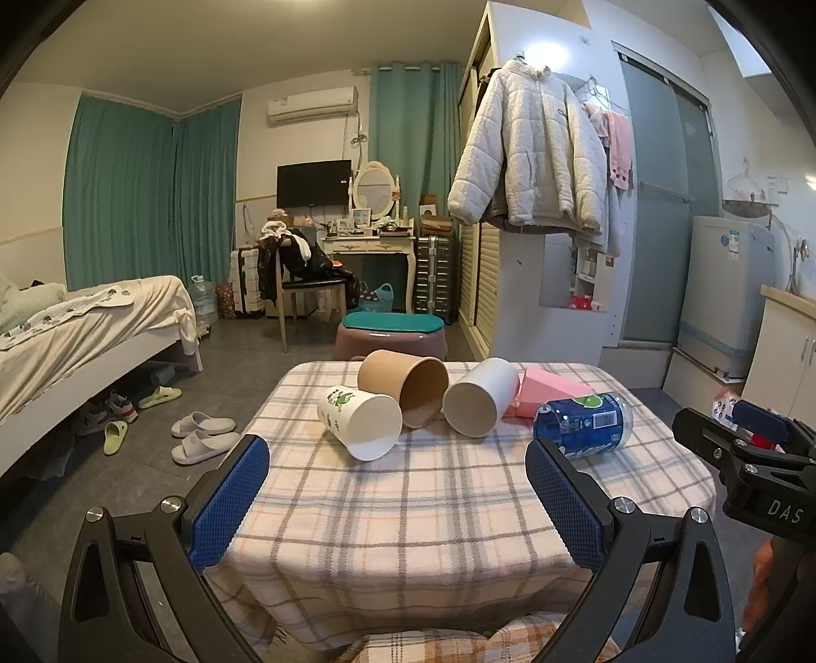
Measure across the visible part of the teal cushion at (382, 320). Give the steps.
Real span ≈ 30.9 cm
Edges: (343, 319), (443, 324)
Apparent span = √((443 - 343)² + (324 - 319)²) = 100 px
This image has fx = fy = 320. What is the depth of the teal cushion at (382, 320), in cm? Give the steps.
Depth = focal length · real span / apparent span = 320 · 30.9 / 100 = 98.9 cm
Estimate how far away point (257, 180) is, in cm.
259.8
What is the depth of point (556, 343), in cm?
135.1
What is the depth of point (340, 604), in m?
0.199
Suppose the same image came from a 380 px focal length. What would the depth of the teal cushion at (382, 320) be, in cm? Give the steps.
Depth = focal length · real span / apparent span = 380 · 30.9 / 100 = 117.4 cm
